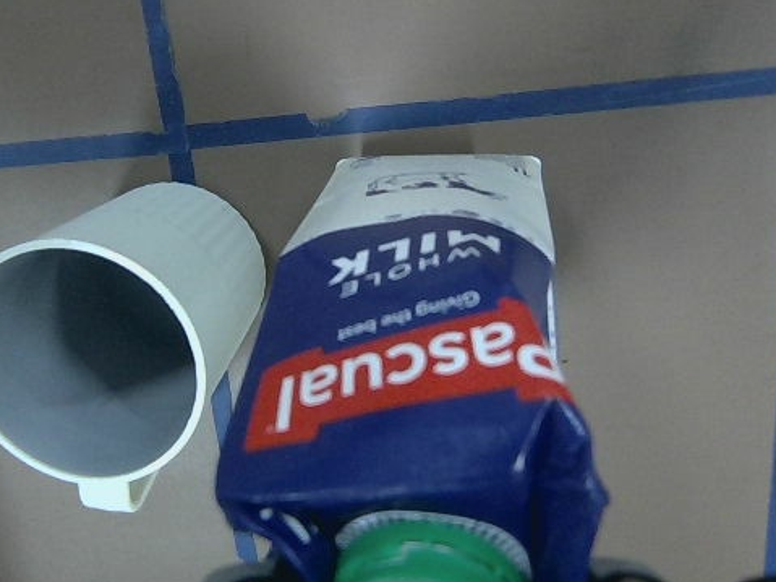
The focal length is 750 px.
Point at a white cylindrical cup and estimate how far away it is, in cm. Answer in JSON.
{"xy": [96, 333], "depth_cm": 30.3}
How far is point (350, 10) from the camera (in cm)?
28.2
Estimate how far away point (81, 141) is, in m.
0.308
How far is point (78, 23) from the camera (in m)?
0.293
